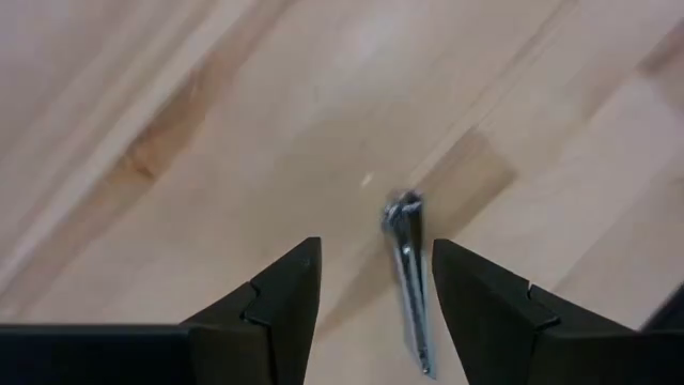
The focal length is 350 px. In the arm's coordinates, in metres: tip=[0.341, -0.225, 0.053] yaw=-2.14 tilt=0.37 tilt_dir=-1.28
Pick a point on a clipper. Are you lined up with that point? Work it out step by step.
Clipper: pixel (407, 272)
Going straight down, the gripper lands at: (347, 234)
Error right in the image ≈ 0.027 m
Error up in the image ≈ -0.018 m
Image right, in the arm's axes = (cos(yaw), sin(yaw)) = (cos(-2.14), sin(-2.14)) = (-0.539, -0.842)
Image up, in the arm's axes = (-sin(yaw), cos(yaw)) = (0.842, -0.539)
Move = error right × image right + error up × image up = 0.027 × (-0.539, -0.842) + (-0.018) × (0.842, -0.539) = (-0.030, -0.013) m
Goal = tip + move = (0.341, -0.225) + (-0.030, -0.013) = (0.311, -0.238) m
Length of the move = √((-0.030)² + (-0.013)²) = 0.033 m
Lined up (within 0.02 m)? 0.033 ≥ 0.02, so no
